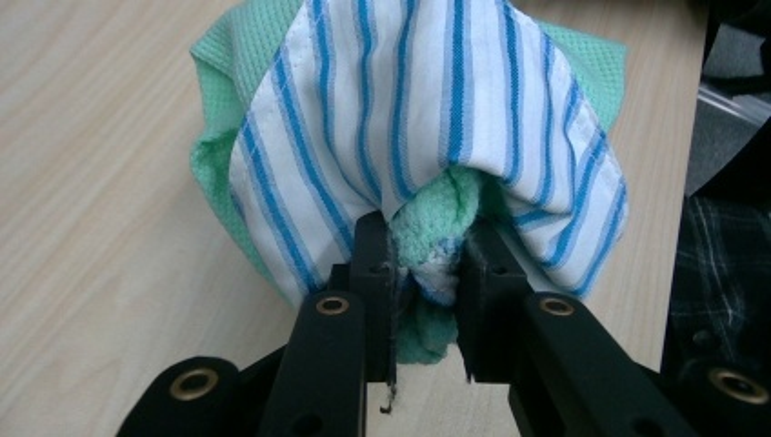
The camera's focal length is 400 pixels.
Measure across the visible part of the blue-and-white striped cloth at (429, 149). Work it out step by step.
Real size ≈ 8.6 cm
Edges: (231, 154), (607, 145)
Apparent size = √((607 − 231)² + (154 − 145)²) = 376 px
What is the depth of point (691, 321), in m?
0.281
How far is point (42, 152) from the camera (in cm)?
19.4
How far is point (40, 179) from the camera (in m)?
0.189
